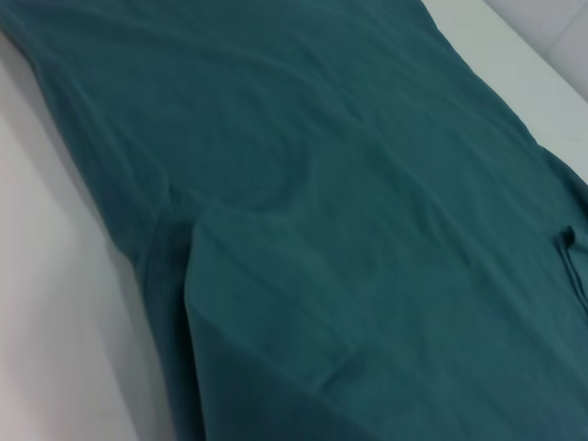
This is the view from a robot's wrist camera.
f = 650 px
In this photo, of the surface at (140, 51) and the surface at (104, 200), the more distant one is the surface at (140, 51).
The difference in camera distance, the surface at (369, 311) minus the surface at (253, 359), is 7.6 centimeters.
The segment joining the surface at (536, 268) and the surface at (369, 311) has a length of 17.0 centimeters.
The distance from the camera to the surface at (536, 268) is 42.8 centimeters.
